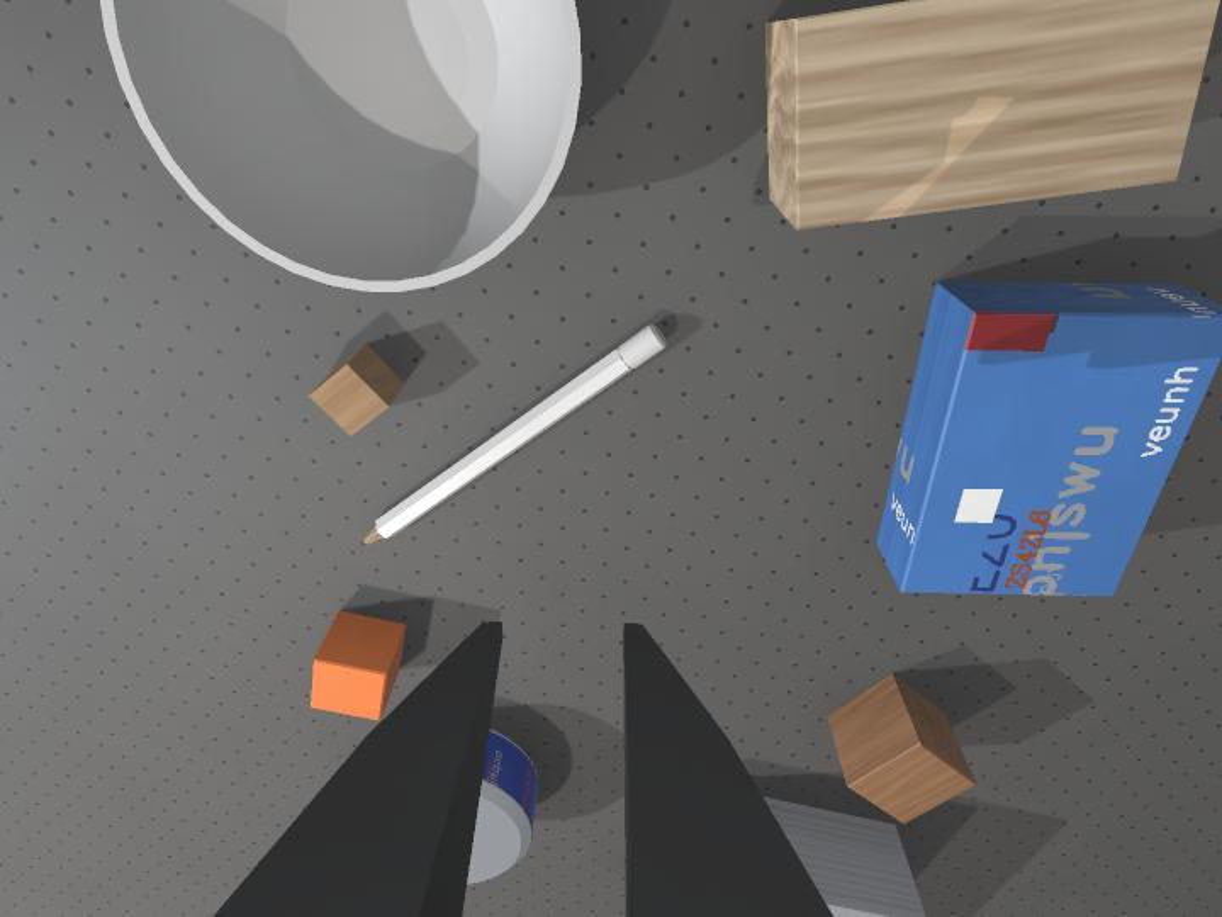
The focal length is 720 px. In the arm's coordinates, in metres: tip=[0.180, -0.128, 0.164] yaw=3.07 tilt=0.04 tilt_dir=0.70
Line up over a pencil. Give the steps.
Pencil: at (521, 432)
Spot straight below the gripper: (589, 415)
Error right in the image: about -0.024 m
Error up in the image: about -0.003 m
Image right, in the arm's axes = (cos(yaw), sin(yaw)) = (cos(3.07), sin(3.07)) = (-0.997, 0.072)
Image up, in the arm's axes = (-sin(yaw), cos(yaw)) = (-0.072, -0.997)
Move = error right * image right + error up * image up = -0.024 * (-0.997, 0.072) + (-0.003) * (-0.072, -0.997) = (0.024, 0.001) m
New position = tip + move = (0.180, -0.128) + (0.024, 0.001) = (0.204, -0.127) m
Distance to move = sqrt(0.024^2 + 0.001^2) = 0.024 m
Lined up before moving (within 0.02 m)? 0.024 >= 0.02, so no
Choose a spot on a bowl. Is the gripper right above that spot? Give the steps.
Bowl: at (357, 124)
Spot straight below the gripper: (589, 415)
Error right in the image: about -0.067 m
Error up in the image: about 0.094 m
Image right, in the arm's axes = (cos(yaw), sin(yaw)) = (cos(3.07), sin(3.07)) = (-0.997, 0.072)
Image up, in the arm's axes = (-sin(yaw), cos(yaw)) = (-0.072, -0.997)
Move = error right * image right + error up * image up = -0.067 * (-0.997, 0.072) + 0.094 * (-0.072, -0.997) = (0.060, -0.099) m
New position = tip + move = (0.180, -0.128) + (0.060, -0.099) = (0.240, -0.227) m
Distance to move = sqrt(0.060^2 + (-0.099)^2) = 0.116 m
Lined up (within 0.02 m)? 0.116 >= 0.02, so no
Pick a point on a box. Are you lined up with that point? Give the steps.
Box: at (1042, 433)
Spot straight below the gripper: (589, 415)
Error right in the image: about 0.141 m
Error up in the image: about 0.012 m, ignoring height (the point only appears below the landing spot because of the viewpoint)
Image right, in the arm's axes = (cos(yaw), sin(yaw)) = (cos(3.07), sin(3.07)) = (-0.997, 0.072)
Image up, in the arm's axes = (-sin(yaw), cos(yaw)) = (-0.072, -0.997)
Move = error right * image right + error up * image up = 0.141 * (-0.997, 0.072) + 0.012 * (-0.072, -0.997) = (-0.141, -0.002) m
New position = tip + move = (0.180, -0.128) + (-0.141, -0.002) = (0.039, -0.130) m
Distance to move = sqrt((-0.141)^2 + (-0.002)^2) = 0.141 m
Lined up (within 0.02 m)? 0.141 >= 0.02, so no
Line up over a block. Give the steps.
Block: at (357, 389)
Spot straight below the gripper: (589, 415)
Error right in the image: about -0.075 m
Error up in the image: about 0.017 m
Image right, in the arm's axes = (cos(yaw), sin(yaw)) = (cos(3.07), sin(3.07)) = (-0.997, 0.072)
Image up, in the arm's axes = (-sin(yaw), cos(yaw)) = (-0.072, -0.997)
Move = error right * image right + error up * image up = -0.075 * (-0.997, 0.072) + 0.017 * (-0.072, -0.997) = (0.074, -0.022) m
New position = tip + move = (0.180, -0.128) + (0.074, -0.022) = (0.254, -0.150) m
Distance to move = sqrt(0.074^2 + (-0.022)^2) = 0.077 m
Lined up before moving (within 0.02 m)? 0.077 >= 0.02, so no
